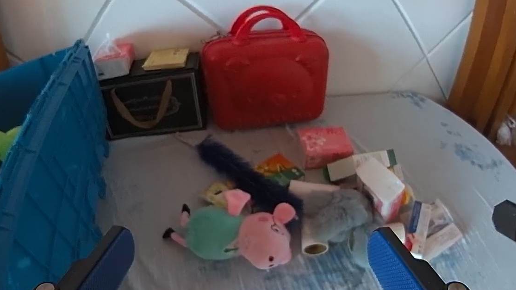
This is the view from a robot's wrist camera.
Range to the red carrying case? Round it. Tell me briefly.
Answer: Its depth is about 63 centimetres.
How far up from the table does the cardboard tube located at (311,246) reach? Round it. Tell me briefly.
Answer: Its top is 6 centimetres up.
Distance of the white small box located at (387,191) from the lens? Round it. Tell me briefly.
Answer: Maybe 44 centimetres.
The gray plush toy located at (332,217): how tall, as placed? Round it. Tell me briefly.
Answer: Its top is 11 centimetres up.
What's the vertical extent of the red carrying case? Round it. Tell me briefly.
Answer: I'd say 25 centimetres.
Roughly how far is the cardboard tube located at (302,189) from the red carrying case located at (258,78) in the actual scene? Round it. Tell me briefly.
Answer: That's roughly 26 centimetres.
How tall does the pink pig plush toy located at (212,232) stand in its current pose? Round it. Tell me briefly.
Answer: It's 9 centimetres tall.
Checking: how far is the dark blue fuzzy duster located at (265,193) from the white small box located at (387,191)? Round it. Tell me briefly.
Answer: 23 centimetres or so.
